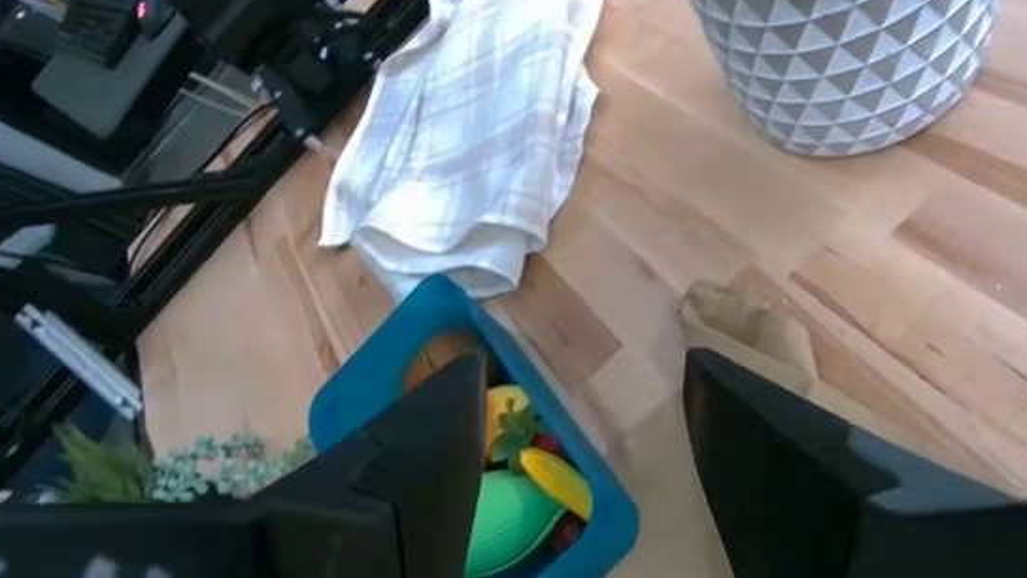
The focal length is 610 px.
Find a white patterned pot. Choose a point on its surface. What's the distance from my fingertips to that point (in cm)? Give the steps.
Where the fingertips would meet: pixel (594, 373), depth ≈ 10.9 cm
White patterned pot: pixel (848, 50), depth ≈ 26.1 cm
Ahead = object depth - fingertip depth = 26.1 - 10.9 = 15.2 cm
Right of the fingertips ≈ 12.4 cm
Down from the fingertips ≈ -11.3 cm
Total distance = √(ahead² + right² + down²) = √(15.2² + 12.4² + (-11.3)²) = 22.6 cm
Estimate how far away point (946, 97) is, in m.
0.30
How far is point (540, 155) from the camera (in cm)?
41.8
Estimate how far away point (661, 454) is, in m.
0.32
